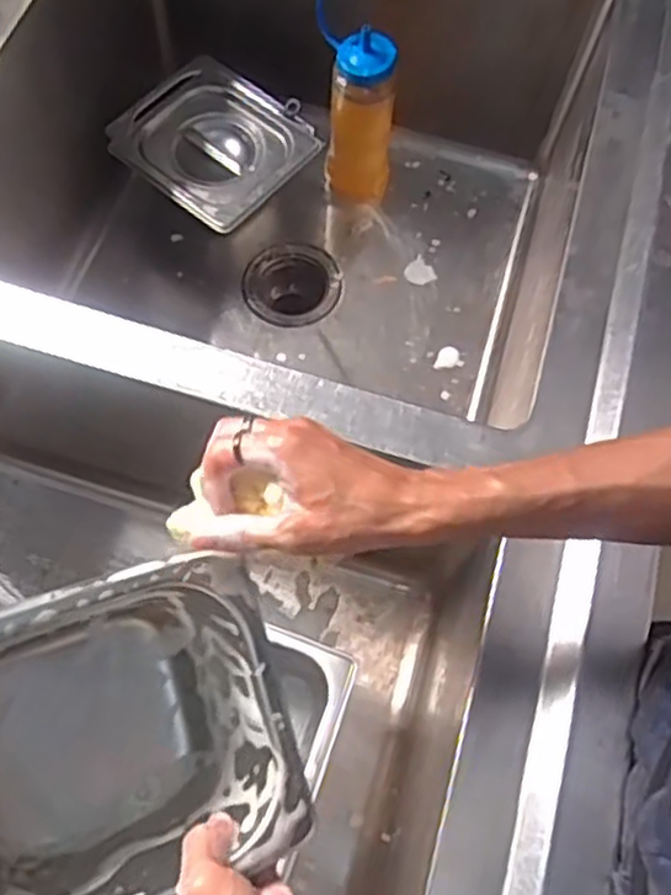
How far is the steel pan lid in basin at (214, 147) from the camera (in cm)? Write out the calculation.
Endpoints: (180, 207), (293, 101)
Real span ≈ 16.9 cm
Span in the image = √((293 - 180)² + (207 - 101)²) = 155 px
Focal length ≈ 840 px
Distance = focal length · real span / span in the image = 840 · 16.9 / 155 = 91.6 cm
